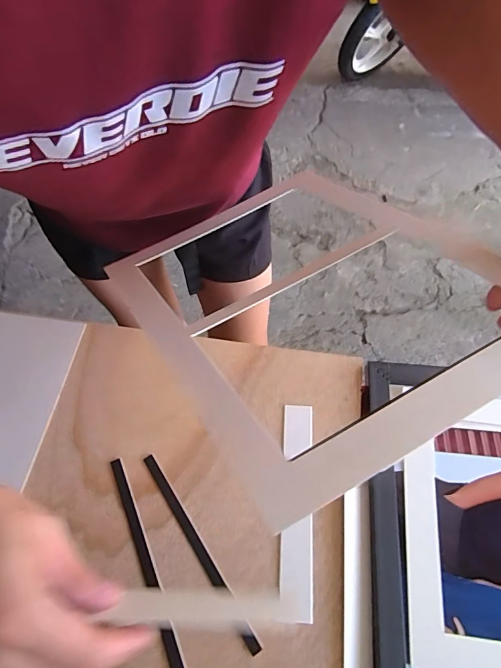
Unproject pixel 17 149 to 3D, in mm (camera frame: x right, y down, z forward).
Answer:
(-147, -115, 274)

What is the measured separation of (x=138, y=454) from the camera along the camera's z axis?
36.5cm

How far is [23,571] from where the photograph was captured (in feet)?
0.610

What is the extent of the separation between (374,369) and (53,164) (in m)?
0.312

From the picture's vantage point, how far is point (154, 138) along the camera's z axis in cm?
31.2

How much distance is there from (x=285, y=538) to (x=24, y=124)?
335mm

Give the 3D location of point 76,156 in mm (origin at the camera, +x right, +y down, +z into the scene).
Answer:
(-117, -118, 292)

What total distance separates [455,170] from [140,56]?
176.8cm

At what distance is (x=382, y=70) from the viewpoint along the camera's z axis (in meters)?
2.109

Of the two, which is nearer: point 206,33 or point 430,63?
point 206,33

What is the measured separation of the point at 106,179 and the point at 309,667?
0.390 m

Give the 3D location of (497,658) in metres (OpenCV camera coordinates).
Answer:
(0.180, 0.236, 0.285)

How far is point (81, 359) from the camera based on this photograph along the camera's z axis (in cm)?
41.8

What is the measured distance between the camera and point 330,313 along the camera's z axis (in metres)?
1.354

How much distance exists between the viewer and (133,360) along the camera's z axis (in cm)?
41.5

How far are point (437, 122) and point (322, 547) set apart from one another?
6.591 feet

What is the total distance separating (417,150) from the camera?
1815 mm

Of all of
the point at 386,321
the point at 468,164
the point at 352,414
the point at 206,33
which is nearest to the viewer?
the point at 206,33

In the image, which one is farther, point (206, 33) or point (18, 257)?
point (18, 257)

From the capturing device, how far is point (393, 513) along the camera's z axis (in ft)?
1.098

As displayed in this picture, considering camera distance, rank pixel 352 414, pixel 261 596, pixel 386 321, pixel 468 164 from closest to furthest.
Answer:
pixel 261 596 → pixel 352 414 → pixel 386 321 → pixel 468 164

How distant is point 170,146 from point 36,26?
0.406 ft

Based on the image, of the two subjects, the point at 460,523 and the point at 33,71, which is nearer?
the point at 33,71
